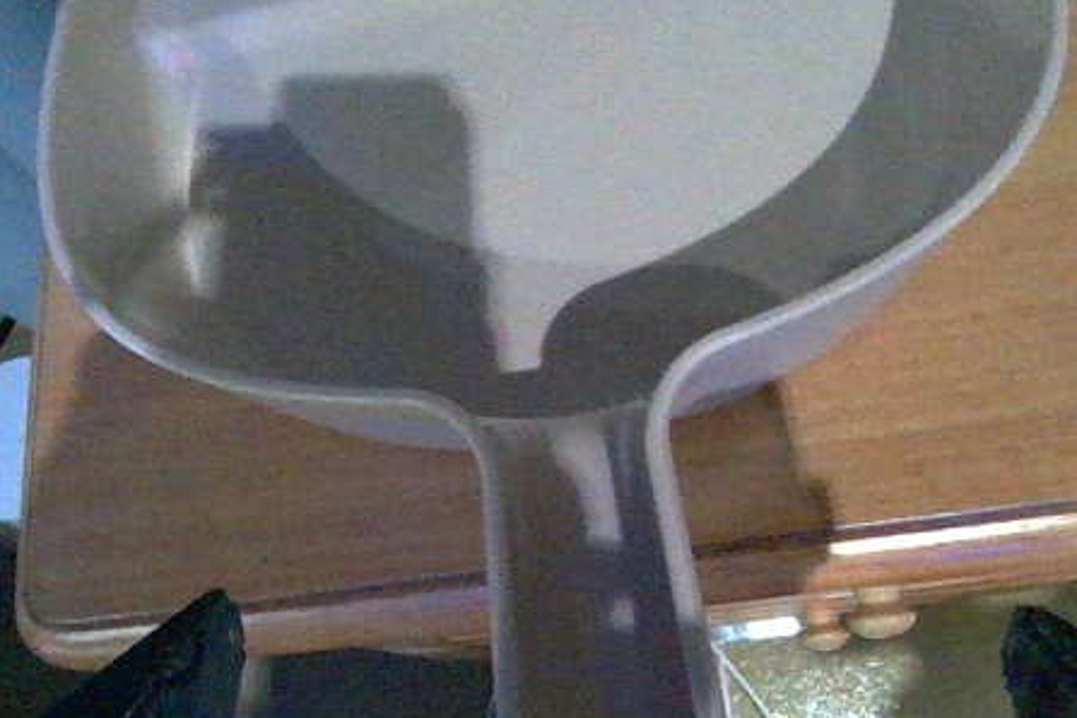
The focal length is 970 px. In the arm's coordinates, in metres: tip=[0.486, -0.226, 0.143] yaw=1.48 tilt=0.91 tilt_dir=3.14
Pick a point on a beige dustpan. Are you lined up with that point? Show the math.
Beige dustpan: pixel (562, 109)
Spot straight below the gripper: (623, 678)
Offset right in the image ≈ -0.013 m
Offset up in the image ≈ 0.150 m
Image right, in the arm's axes = (cos(yaw), sin(yaw)) = (cos(1.48), sin(1.48)) = (0.091, 0.996)
Image up, in the arm's axes = (-sin(yaw), cos(yaw)) = (-0.996, 0.091)
Move = offset right · image right + offset up · image up = -0.013 · (0.091, 0.996) + 0.150 · (-0.996, 0.091) = (-0.151, 0.001) m
Goal = tip + move = (0.486, -0.226) + (-0.151, 0.001) = (0.335, -0.225) m
Length of the move = √((-0.151)² + 0.001²) = 0.151 m
Lined up (within 0.02 m)? 0.151 ≥ 0.02, so no
